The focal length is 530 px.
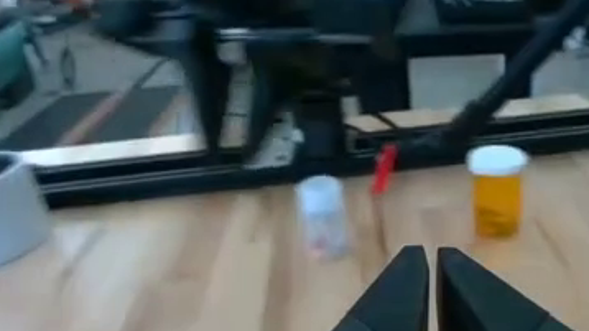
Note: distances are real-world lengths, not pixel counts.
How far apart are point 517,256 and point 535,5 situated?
2.148 feet

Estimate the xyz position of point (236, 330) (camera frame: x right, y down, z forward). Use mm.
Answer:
(-38, 112, 372)

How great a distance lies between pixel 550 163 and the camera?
0.52 meters

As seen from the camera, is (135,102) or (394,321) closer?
(394,321)

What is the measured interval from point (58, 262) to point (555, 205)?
1.434 feet

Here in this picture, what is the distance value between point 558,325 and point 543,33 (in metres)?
0.52

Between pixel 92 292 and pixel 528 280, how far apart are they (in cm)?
33.3

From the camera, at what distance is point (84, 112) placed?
3.56 m

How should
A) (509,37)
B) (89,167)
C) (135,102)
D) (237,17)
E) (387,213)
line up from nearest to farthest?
1. (237,17)
2. (387,213)
3. (89,167)
4. (509,37)
5. (135,102)

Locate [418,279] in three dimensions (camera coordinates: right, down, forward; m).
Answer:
(0.021, 0.019, 0.085)

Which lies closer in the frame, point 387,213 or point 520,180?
point 520,180

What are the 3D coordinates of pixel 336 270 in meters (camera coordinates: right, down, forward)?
(0.034, 0.082, 0.413)

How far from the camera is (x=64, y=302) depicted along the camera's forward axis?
1.426 feet

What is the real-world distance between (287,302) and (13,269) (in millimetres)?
250

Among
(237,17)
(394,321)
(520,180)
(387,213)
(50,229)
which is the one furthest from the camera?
(50,229)

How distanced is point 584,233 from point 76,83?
163.99 inches

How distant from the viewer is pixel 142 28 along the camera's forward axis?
33.8 centimetres

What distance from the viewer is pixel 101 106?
3629mm

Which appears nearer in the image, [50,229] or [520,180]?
[520,180]

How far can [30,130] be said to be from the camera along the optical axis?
3.37 meters

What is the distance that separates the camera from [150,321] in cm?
39.6

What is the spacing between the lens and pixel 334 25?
0.996ft

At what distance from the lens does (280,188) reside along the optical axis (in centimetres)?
55.6
